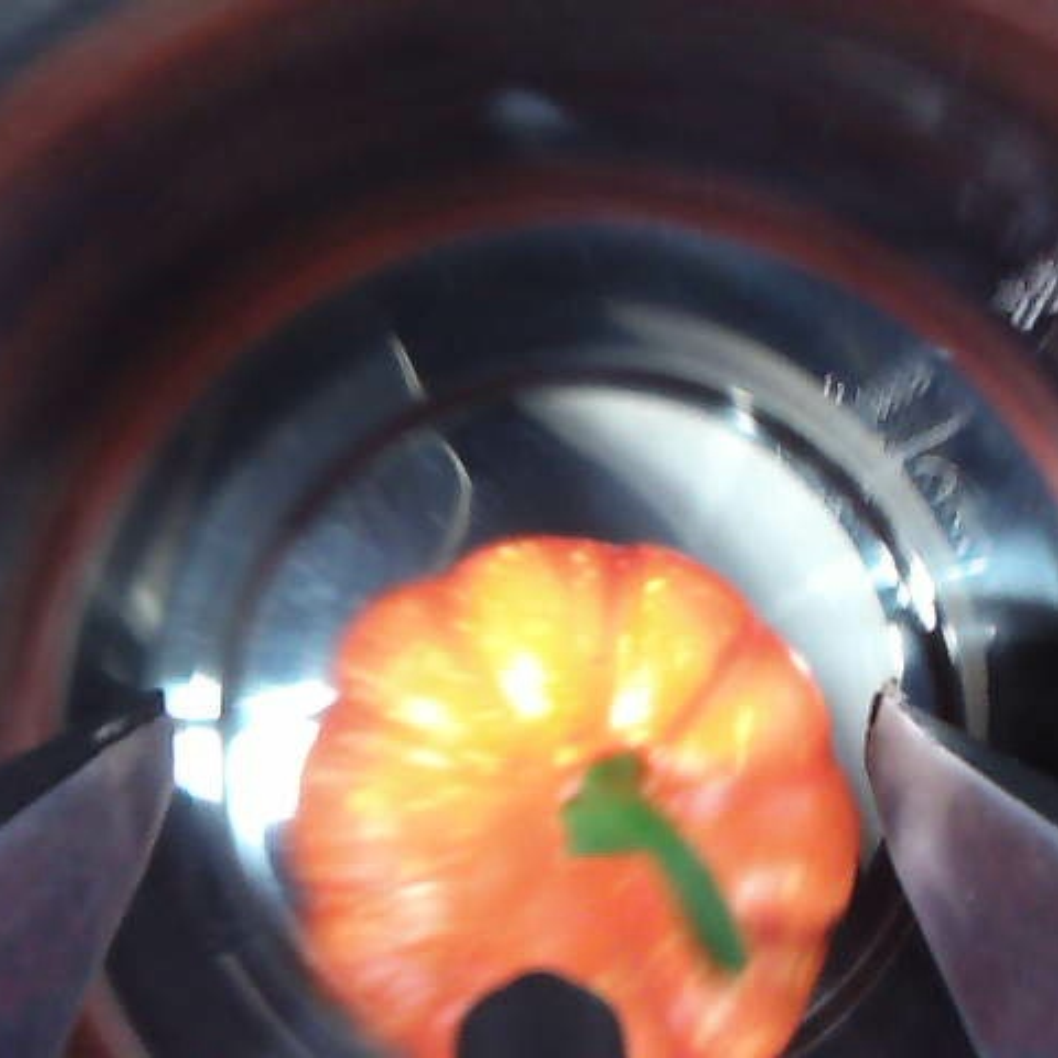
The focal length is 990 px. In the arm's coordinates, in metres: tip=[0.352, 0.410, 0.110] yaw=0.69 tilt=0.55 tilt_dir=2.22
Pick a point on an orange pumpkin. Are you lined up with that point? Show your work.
Orange pumpkin: at (571, 794)
Going straight down, the gripper lands at: (523, 718)
Offset right in the image ≈ 0.004 m
Offset up in the image ≈ -0.009 m
Image right, in the arm's axes = (cos(yaw), sin(yaw)) = (cos(0.69), sin(0.69)) = (0.771, 0.637)
Image up, in the arm's axes = (-sin(yaw), cos(yaw)) = (-0.637, 0.771)
Move = offset right · image right + offset up · image up = 0.004 · (0.771, 0.637) + (-0.009) · (-0.637, 0.771) = (0.009, -0.004) m
Goal = tip + move = (0.352, 0.410) + (0.009, -0.004) = (0.361, 0.406) m
Length of the move = √(0.009² + (-0.004)²) = 0.010 m
Lined up (within 0.02 m)? 0.010 < 0.02, so yes
